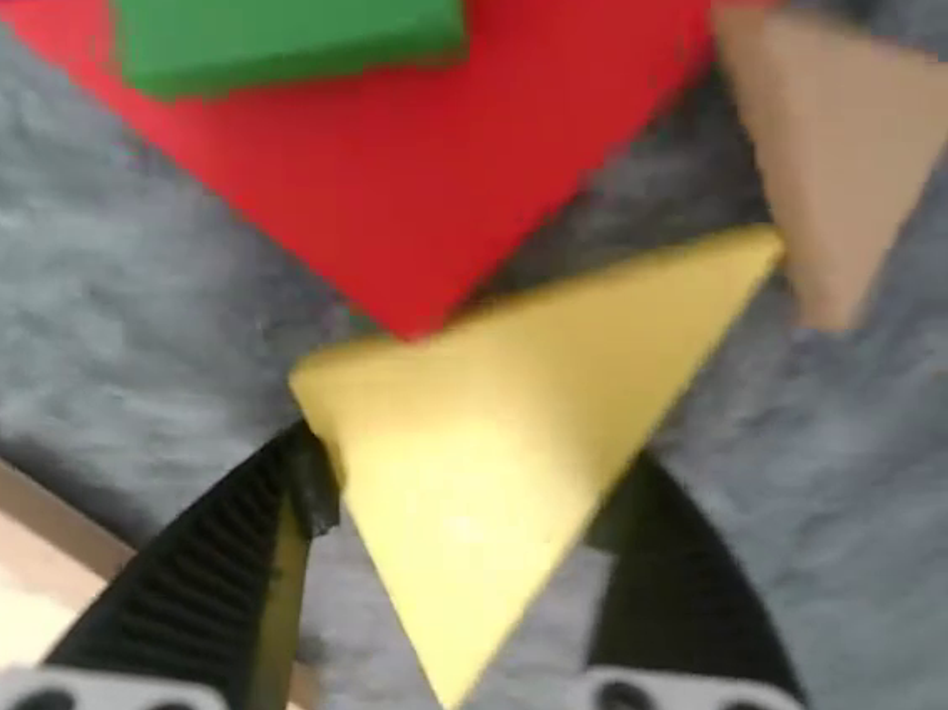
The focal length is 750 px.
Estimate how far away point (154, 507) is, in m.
0.12
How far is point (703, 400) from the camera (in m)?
0.11
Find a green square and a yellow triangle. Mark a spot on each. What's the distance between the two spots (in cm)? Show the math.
Green square: at (221, 10), depth ≈ 7.7 cm
Yellow triangle: at (480, 438), depth ≈ 10.6 cm
Difference in the image plane ≈ 5.6 cm
Depth difference = 10.6 - 7.7 = 2.9 cm
Distance = √(difference in the image plane² + depth difference²) = √(5.6² + 2.9²) = 6.3 cm
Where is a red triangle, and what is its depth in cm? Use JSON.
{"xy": [400, 179], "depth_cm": 9.6}
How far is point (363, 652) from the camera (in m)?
0.14
